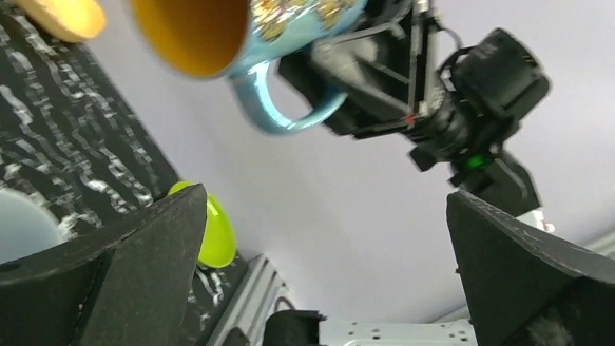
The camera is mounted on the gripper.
In a straight line, how far is the mug at (224, 14) from the fingertips (centimeters)?
Answer: 13
depth of the handle at (250, 84)
(in centimeters)
Answer: 19
You're trying to reach the handle at (250, 84). Move left or right?
Answer: left
